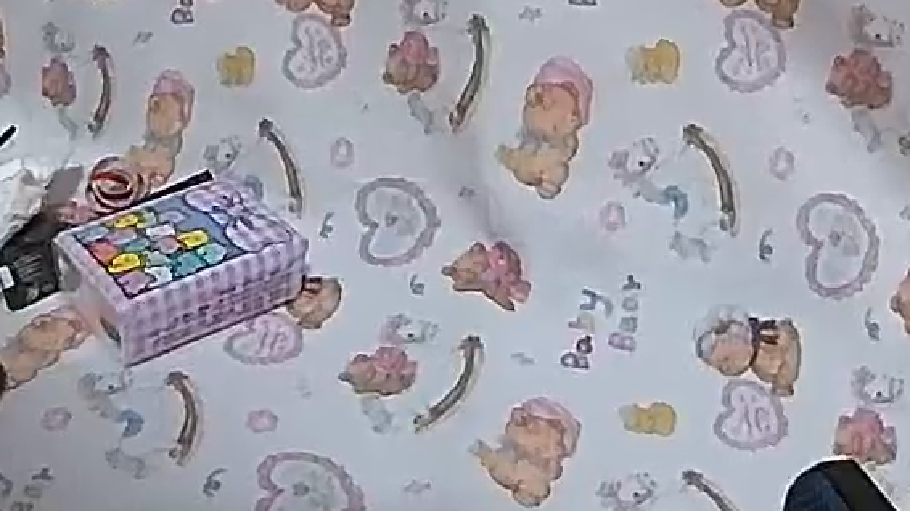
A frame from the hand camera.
**Question:** Which way, right or left, should the teddy-bear cloth at x=618, y=95 be pushed, as seen from the camera, to bring it to the middle of the picture?
**Answer:** left

**Question:** After spinning the image half a turn, is the pastel patterned box at x=180, y=264 on the right-hand side?
**Answer:** yes

